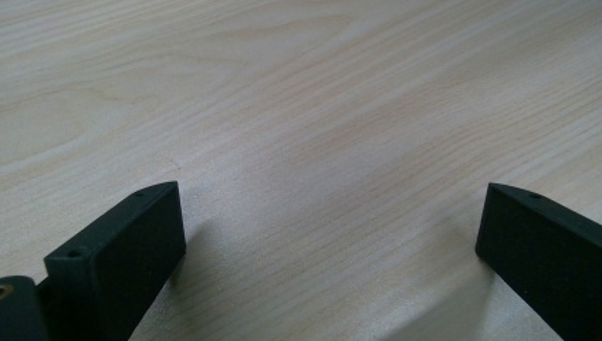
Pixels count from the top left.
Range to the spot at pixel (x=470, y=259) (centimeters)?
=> ~13.4 cm.
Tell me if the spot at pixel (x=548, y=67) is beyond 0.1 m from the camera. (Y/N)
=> Y.
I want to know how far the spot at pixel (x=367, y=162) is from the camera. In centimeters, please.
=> ~15.5 cm.
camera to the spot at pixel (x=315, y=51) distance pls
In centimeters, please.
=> ~19.0 cm.
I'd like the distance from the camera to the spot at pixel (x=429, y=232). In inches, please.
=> ~5.5 in.
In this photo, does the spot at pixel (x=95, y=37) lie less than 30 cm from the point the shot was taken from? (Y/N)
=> Y.
